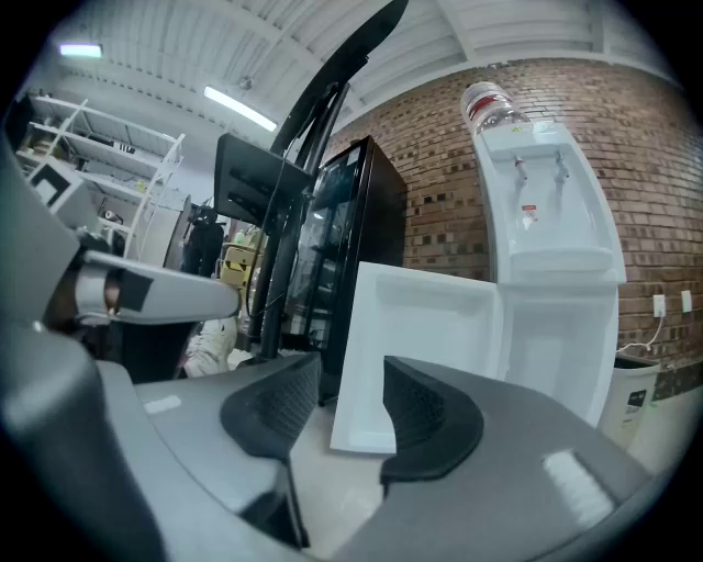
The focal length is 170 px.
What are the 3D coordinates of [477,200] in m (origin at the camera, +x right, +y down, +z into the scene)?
(0.581, -0.357, 0.620)

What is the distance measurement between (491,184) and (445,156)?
2.320 feet

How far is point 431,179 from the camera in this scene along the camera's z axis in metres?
0.794

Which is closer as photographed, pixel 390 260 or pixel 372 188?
pixel 372 188

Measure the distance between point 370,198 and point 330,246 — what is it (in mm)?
238

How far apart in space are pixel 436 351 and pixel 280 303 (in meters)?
0.377

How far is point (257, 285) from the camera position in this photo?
1.882ft

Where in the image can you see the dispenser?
(544, 220)

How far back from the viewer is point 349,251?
1.635ft

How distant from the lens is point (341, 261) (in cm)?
50.1

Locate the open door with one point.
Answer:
[423,340]

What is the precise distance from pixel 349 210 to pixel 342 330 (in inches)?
15.31

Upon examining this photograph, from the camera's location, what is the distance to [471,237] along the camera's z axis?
619 millimetres

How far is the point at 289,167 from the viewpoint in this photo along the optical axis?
13.00 inches

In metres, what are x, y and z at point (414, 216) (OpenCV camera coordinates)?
(0.335, -0.322, 0.822)

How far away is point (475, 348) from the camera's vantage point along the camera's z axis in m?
0.241

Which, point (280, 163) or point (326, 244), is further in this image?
point (326, 244)

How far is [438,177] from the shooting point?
764 mm

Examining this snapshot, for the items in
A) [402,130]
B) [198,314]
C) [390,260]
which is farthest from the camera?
[402,130]
